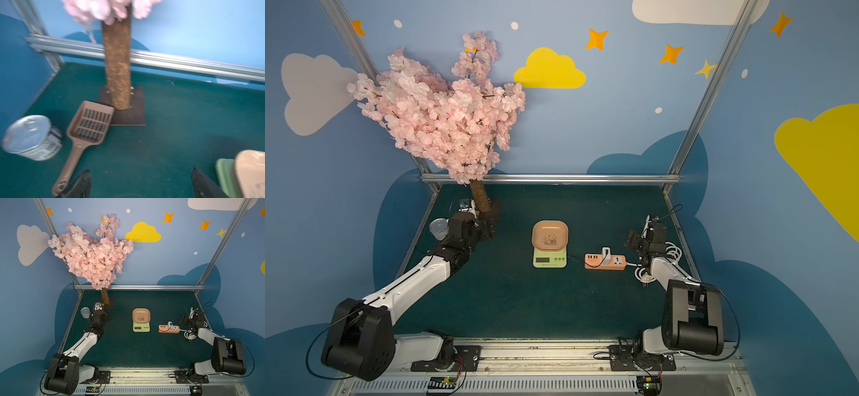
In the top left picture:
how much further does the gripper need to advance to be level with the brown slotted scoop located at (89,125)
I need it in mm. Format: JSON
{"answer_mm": 170}

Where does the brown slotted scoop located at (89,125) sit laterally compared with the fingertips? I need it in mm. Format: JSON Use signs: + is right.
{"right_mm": -132}

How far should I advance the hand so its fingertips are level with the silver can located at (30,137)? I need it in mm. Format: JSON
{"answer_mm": 101}

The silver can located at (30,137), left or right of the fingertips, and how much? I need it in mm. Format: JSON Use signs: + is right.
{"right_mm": -209}

